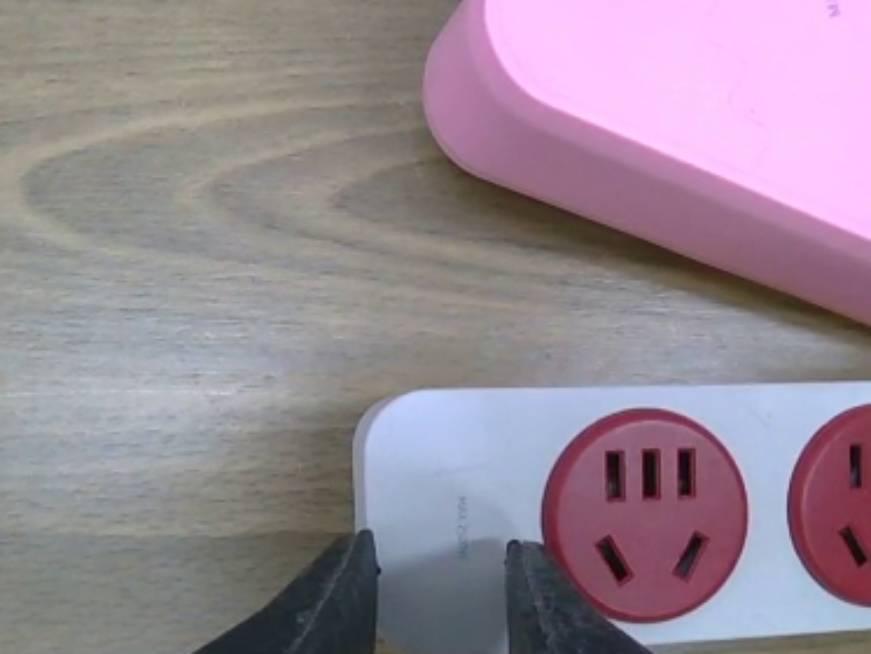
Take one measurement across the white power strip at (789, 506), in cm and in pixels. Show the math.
Actual size ≈ 4.4 cm
Opposite edges: (785, 387), (794, 634)
Apparent size = √((794 - 785)² + (634 - 387)²) = 247 px
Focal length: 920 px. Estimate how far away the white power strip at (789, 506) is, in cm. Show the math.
Depth = focal length · actual size / apparent size = 920 · 4.4 / 247 = 16.4 cm
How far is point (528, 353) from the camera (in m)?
0.18
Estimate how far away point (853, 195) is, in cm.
15.0
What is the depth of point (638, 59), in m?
0.14
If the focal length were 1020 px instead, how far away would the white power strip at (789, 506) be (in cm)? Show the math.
Depth = focal length · actual size / apparent size = 1020 · 4.4 / 247 = 18.2 cm
